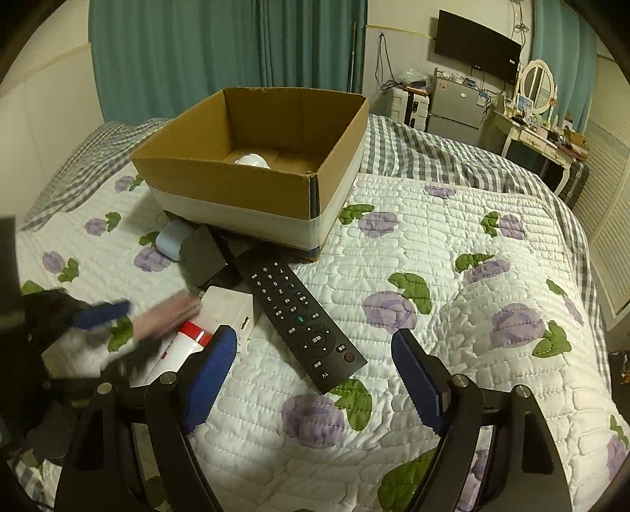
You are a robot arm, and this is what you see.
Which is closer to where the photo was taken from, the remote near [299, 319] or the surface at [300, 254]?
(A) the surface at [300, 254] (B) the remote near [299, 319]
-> B
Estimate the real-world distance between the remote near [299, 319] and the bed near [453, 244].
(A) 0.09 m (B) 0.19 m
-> B
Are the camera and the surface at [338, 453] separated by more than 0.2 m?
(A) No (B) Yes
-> A
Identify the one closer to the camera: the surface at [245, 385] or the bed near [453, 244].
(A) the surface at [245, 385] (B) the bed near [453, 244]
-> A
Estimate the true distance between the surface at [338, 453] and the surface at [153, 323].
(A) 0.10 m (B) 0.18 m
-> B
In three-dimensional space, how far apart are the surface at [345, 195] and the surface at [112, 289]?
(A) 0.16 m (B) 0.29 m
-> B
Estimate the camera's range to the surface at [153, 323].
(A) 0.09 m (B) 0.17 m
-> B
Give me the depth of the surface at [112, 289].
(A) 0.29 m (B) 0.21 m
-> B
